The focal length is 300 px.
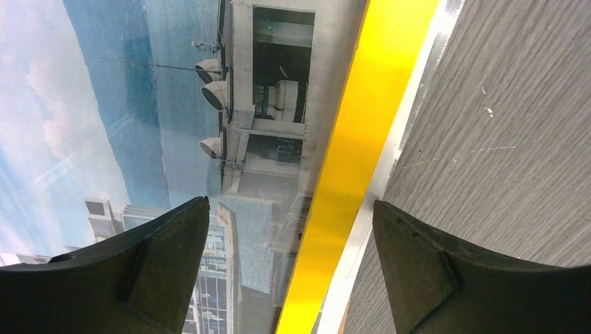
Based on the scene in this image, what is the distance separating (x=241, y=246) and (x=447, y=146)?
121 millimetres

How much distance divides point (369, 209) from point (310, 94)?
0.070 m

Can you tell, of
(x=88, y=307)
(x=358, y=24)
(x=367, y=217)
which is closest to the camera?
(x=88, y=307)

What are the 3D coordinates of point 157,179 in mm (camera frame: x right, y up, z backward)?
(-69, -5, -150)

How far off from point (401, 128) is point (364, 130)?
2.4cm

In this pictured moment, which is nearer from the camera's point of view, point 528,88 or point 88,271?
point 88,271

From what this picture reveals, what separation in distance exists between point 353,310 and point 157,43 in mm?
197

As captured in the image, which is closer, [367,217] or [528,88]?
[528,88]

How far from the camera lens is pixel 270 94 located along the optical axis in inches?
4.93

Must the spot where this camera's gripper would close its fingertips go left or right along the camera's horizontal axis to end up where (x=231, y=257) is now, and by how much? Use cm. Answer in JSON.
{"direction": "left", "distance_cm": 3.6}

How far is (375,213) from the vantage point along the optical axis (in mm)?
142

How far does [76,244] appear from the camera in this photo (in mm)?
179

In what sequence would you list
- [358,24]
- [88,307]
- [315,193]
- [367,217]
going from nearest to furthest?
[88,307], [358,24], [315,193], [367,217]

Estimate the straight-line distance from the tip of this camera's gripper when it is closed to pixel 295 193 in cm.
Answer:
0.7

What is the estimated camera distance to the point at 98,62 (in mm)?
121

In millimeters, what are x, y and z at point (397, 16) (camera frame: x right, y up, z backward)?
(34, 51, -100)

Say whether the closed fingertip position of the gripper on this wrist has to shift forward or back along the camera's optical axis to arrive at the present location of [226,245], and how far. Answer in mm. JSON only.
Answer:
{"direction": "forward", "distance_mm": 24}

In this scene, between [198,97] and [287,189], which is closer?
[198,97]

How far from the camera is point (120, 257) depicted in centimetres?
7.6

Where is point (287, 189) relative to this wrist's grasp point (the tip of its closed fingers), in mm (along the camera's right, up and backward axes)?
(-1, 7, -2)

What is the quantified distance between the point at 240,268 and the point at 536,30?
0.183 meters

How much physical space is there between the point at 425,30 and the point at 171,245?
115 mm

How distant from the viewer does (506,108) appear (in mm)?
129

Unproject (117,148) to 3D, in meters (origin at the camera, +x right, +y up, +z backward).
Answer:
(-0.084, 0.010, -0.142)

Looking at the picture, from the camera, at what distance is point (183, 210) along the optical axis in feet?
0.397

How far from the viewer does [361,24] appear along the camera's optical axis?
10.6 cm

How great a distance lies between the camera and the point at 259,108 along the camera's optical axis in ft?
0.423
